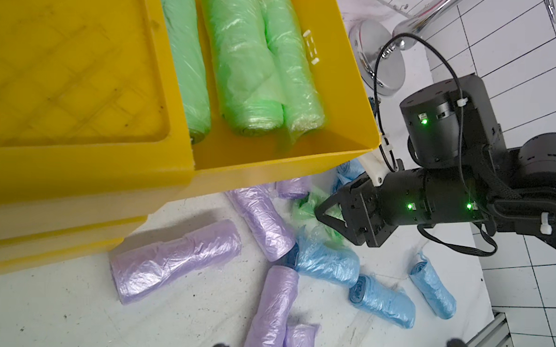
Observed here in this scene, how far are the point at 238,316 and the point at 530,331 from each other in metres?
0.671

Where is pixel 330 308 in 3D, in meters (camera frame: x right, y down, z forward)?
(0.073, 0.169, 0.413)

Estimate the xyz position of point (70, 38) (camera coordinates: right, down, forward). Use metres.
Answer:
(-0.068, -0.043, 0.120)

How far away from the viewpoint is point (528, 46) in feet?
1.980

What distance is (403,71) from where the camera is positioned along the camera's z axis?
0.631 meters

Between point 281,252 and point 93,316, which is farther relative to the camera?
point 281,252

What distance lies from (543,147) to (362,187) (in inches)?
6.39

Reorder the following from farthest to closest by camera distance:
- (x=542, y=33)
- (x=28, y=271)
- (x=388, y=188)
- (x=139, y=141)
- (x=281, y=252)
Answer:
(x=542, y=33), (x=281, y=252), (x=388, y=188), (x=28, y=271), (x=139, y=141)

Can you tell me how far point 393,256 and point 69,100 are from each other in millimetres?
496

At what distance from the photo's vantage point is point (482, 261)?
691mm

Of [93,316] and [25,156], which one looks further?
[93,316]

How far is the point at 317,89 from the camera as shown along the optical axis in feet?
0.838

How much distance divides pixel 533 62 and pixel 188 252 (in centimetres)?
75.0

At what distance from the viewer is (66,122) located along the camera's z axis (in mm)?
112

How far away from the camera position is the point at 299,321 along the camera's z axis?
1.255 feet

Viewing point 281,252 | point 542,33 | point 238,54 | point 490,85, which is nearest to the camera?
point 238,54

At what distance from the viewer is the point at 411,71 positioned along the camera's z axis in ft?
2.289

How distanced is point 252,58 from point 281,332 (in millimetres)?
260

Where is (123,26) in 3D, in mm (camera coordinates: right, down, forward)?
(-56, -52, 130)

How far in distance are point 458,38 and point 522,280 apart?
566 mm

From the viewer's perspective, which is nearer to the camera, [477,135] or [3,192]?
[3,192]

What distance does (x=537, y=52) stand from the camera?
0.589 metres

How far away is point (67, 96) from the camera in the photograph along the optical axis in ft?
0.376
